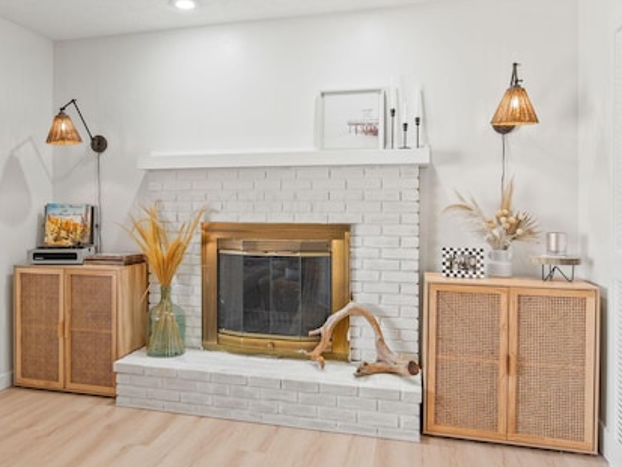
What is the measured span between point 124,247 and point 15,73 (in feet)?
4.70

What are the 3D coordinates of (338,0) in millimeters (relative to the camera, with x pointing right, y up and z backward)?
(162, 1427, -3241)

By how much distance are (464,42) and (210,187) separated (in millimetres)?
1854

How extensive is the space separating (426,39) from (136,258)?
94.1 inches

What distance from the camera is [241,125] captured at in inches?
143

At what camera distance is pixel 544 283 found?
2.92 meters

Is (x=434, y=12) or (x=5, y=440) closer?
(x=5, y=440)

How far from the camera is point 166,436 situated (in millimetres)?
2941

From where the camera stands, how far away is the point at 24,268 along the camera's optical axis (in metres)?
3.53

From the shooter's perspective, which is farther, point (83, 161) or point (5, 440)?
point (83, 161)

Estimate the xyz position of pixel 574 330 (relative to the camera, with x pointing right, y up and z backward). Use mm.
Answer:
(1318, -483, -2866)

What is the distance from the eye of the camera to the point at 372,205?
132 inches

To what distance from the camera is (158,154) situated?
147 inches

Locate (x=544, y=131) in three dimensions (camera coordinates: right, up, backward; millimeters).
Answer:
(1356, 600, -3245)

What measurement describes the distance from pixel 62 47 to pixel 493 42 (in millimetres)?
3058

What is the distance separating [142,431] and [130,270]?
41.9 inches

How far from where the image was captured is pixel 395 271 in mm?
3350

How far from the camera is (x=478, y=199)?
3.34 meters

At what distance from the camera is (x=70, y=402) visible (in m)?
3.37

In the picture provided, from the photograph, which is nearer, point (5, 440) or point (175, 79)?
point (5, 440)

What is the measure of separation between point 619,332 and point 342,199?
1588 millimetres
